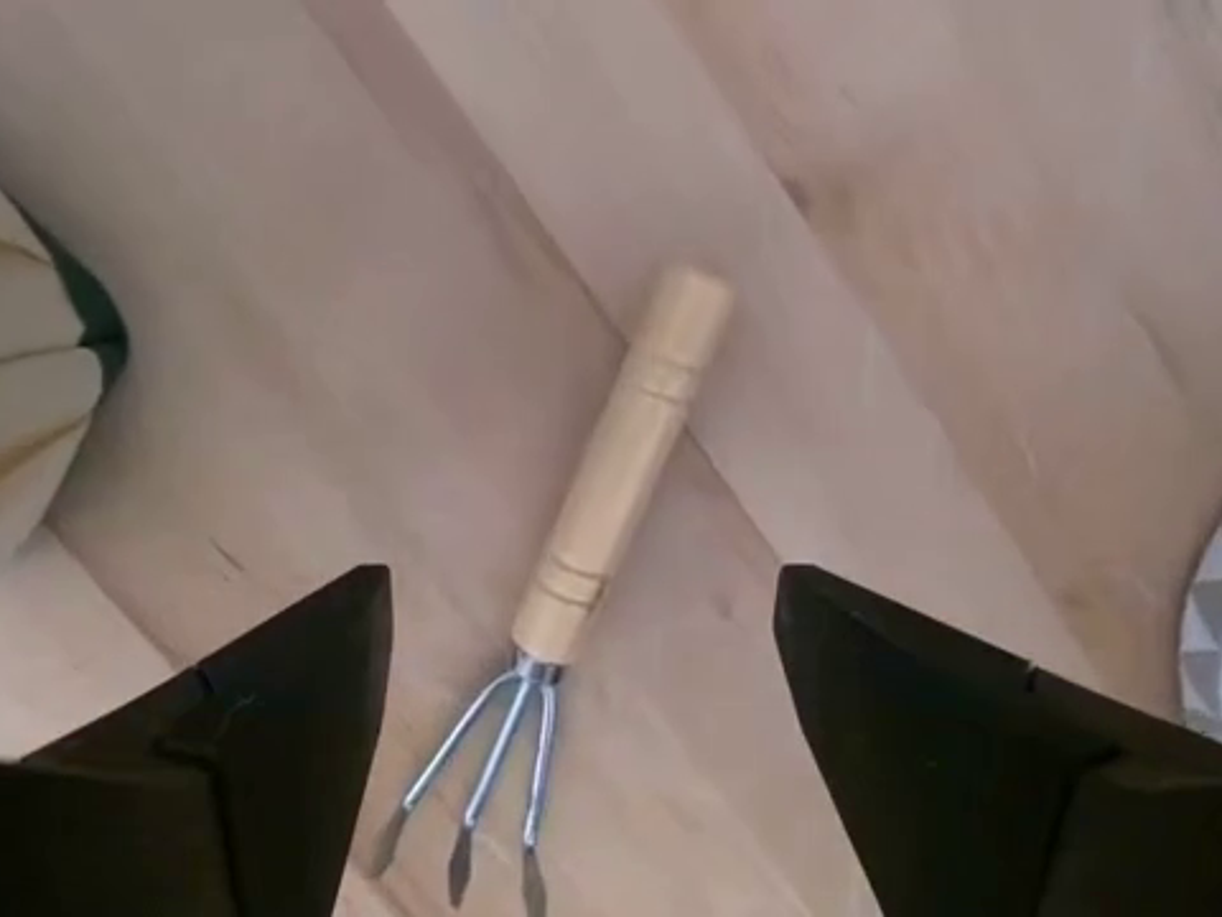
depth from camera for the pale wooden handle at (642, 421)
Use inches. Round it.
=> ~7 inches.
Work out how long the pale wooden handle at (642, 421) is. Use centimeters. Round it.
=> ~9 centimeters.
